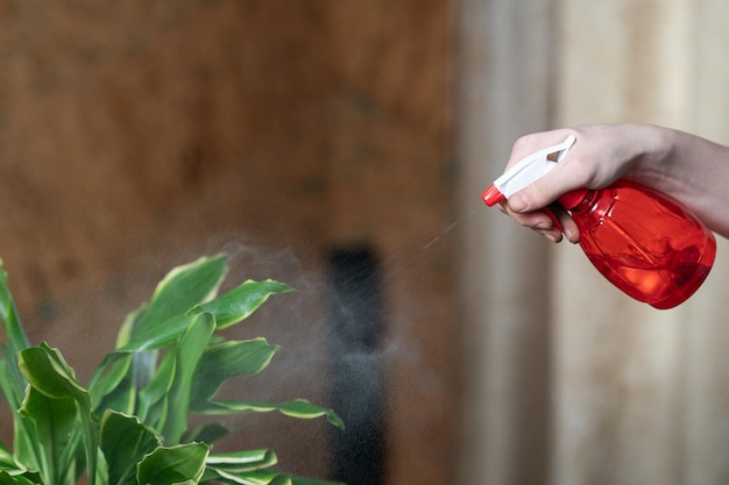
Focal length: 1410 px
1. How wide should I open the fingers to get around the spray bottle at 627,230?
0.3 feet.
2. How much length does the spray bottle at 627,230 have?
0.6 feet.
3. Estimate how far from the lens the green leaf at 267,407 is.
4.3 feet.
